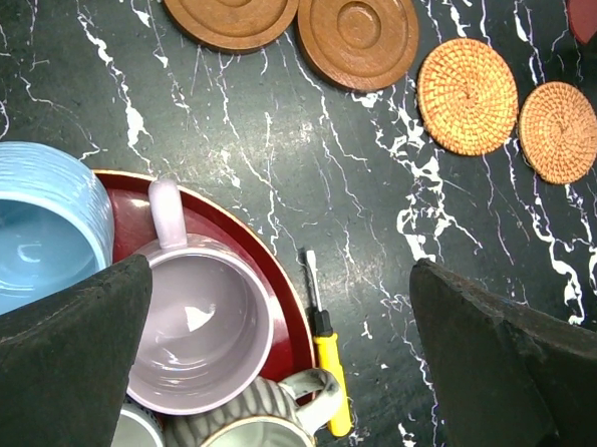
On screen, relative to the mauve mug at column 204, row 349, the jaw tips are higher.
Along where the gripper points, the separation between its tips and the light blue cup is 3.0 in.
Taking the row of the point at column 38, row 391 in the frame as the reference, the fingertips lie above it.
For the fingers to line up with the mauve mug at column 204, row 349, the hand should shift 2.0 in to the left.
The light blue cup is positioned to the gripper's left.
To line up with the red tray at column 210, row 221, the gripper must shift left.
